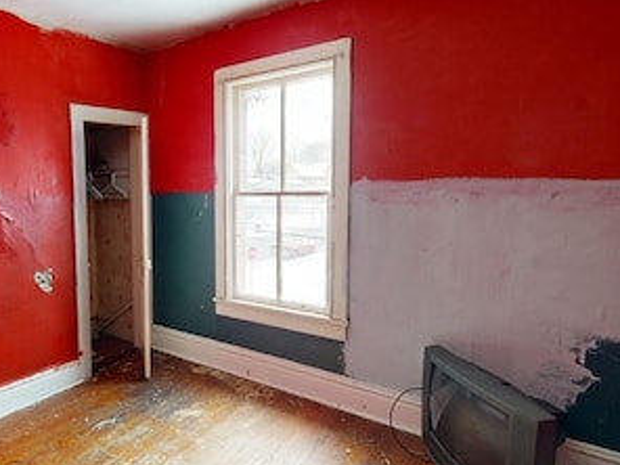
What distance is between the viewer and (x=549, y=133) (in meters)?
2.31

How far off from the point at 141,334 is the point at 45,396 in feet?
2.90

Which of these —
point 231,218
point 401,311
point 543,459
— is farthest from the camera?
point 231,218

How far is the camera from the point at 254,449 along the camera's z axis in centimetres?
233

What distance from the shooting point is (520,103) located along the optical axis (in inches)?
92.0

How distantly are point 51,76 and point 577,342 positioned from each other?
327 centimetres

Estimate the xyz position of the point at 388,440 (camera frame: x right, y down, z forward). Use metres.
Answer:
(0.35, 1.14, 2.55)

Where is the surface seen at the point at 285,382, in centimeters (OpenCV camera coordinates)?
(-24, 102, 299)

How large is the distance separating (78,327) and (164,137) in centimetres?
163

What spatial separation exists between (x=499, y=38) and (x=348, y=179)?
0.97 meters

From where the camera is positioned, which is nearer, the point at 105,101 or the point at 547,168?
the point at 547,168

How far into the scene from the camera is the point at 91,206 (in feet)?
12.2

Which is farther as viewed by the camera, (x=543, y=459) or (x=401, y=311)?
(x=401, y=311)

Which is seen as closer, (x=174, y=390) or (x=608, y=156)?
(x=608, y=156)

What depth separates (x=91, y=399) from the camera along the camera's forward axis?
2.59 meters

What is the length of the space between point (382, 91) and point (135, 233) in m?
2.02

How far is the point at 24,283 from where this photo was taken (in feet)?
7.87

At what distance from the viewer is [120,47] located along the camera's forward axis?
3059mm

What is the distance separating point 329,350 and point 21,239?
6.93ft

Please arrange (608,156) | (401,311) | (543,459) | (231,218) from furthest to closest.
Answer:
(231,218) → (401,311) → (608,156) → (543,459)

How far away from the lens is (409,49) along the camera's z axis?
2509mm

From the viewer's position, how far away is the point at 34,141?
7.92 ft

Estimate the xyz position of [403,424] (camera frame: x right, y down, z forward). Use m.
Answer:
(0.45, 1.09, 2.67)
